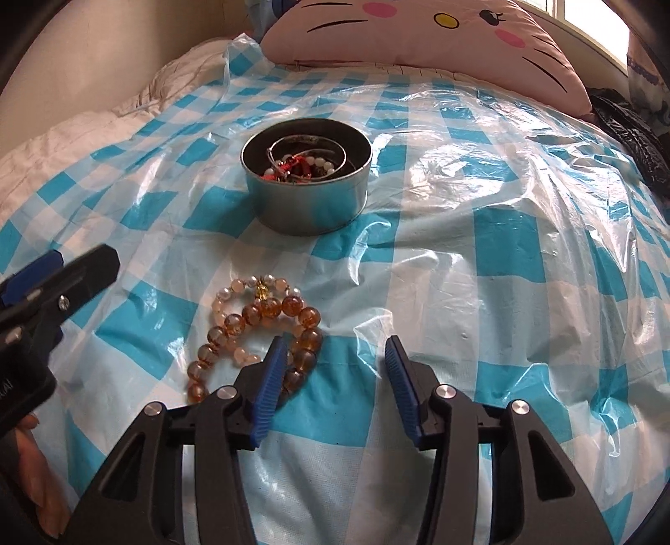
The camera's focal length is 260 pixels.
The z-distance from the camera to the blue checked plastic sheet at (503,252) is 14.8 cm.
The surface at (308,237) is at a depth of 18.0 cm.
The picture puts the surface at (323,219) at a depth of 17.5 cm.
The blue checked plastic sheet at (503,252) and the surface at (516,280) sit about 2.2 cm from each other.
Along the optical axis, the surface at (516,280) lies beyond the surface at (319,401) by 2.7 cm.
